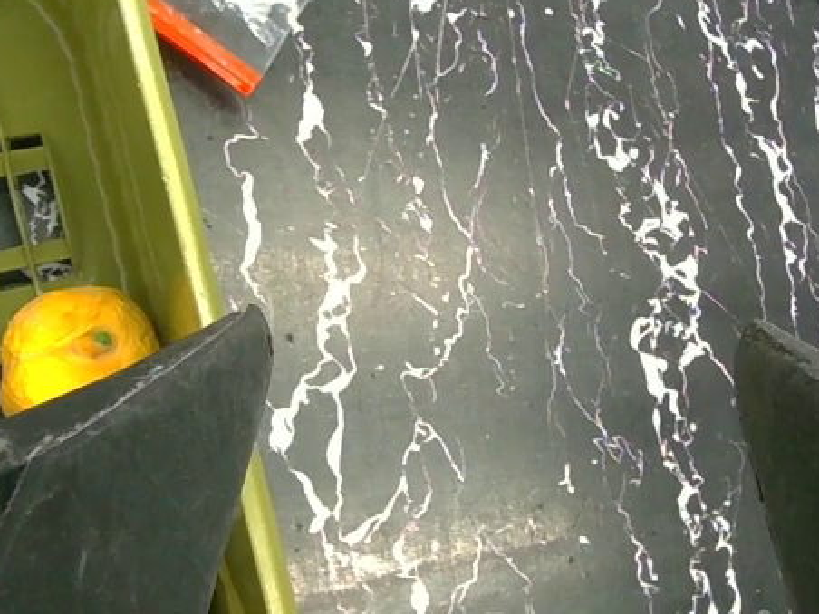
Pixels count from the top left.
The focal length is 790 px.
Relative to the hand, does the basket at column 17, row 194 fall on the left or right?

Left, that's it.

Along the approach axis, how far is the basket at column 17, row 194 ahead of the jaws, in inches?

5.6 inches along the approach axis.

